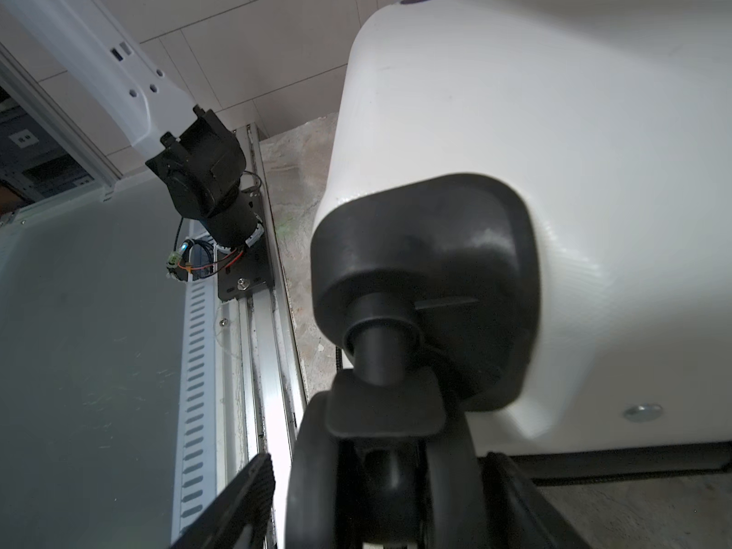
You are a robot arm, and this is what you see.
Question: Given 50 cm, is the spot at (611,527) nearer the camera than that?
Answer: Yes.

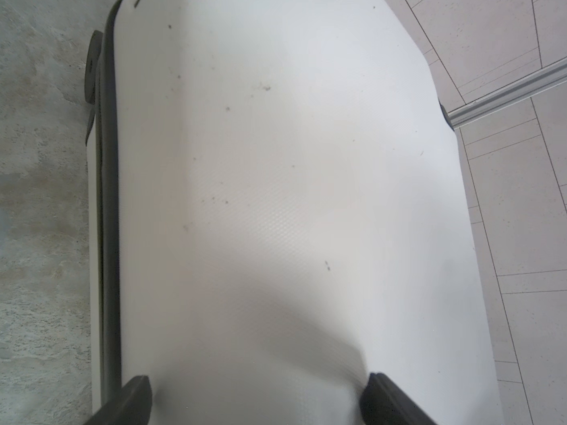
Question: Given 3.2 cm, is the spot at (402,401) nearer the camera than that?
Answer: No.

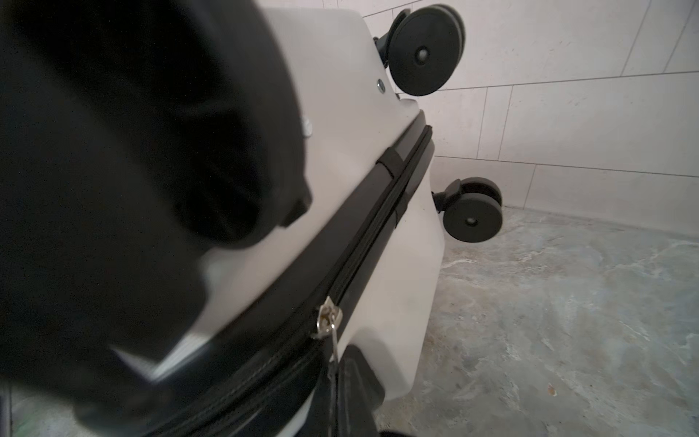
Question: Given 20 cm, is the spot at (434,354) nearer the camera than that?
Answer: No.

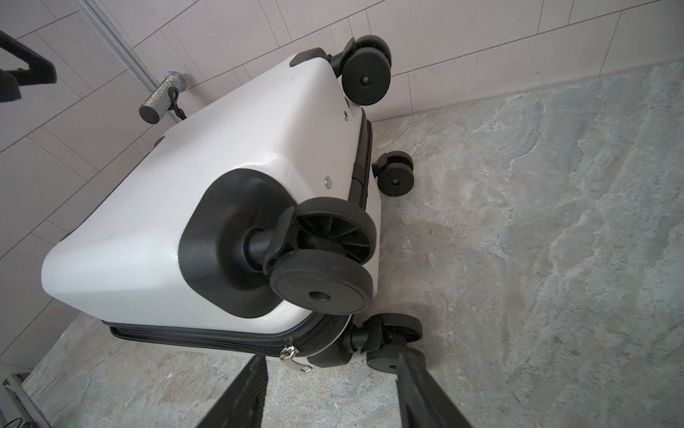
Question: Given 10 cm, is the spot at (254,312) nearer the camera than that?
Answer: No.

